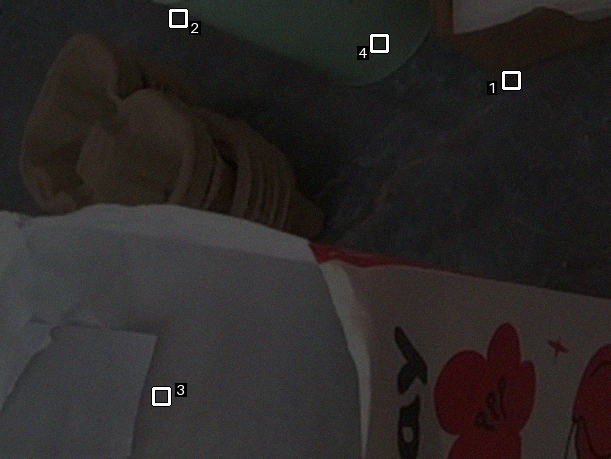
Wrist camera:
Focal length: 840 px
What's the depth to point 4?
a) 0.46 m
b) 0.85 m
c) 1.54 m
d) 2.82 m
a
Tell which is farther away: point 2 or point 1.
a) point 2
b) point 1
a
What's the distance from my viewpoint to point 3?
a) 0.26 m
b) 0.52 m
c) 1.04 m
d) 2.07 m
a
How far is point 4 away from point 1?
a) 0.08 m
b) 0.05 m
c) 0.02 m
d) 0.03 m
a
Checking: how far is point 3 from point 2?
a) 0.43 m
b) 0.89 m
a
